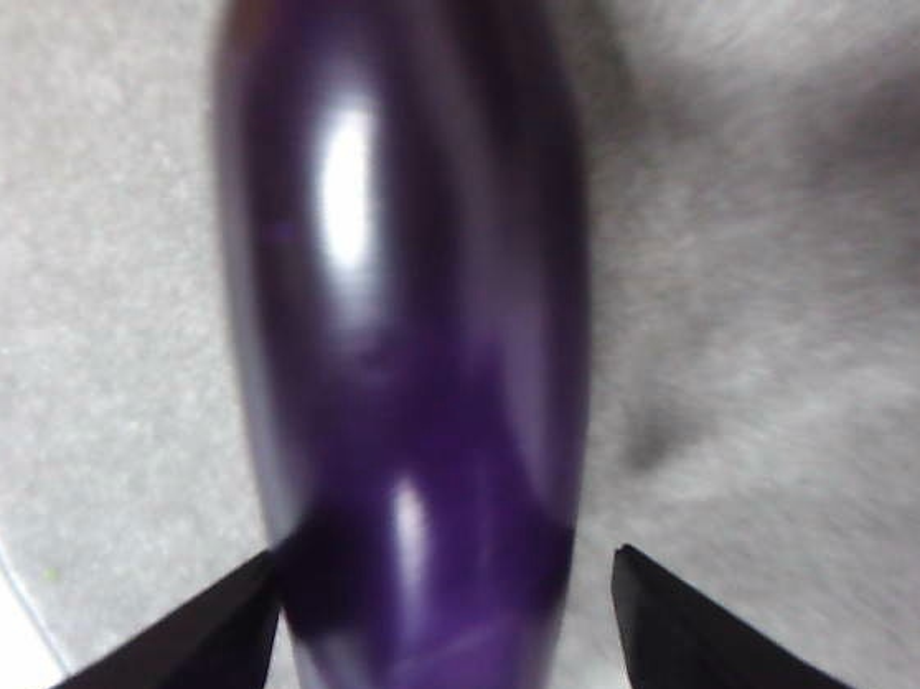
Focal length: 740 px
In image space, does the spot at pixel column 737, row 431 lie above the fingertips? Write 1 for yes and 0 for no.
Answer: 1
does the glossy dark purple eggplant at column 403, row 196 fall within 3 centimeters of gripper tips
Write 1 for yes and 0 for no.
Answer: 0
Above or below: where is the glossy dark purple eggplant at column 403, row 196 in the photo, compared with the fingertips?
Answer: above
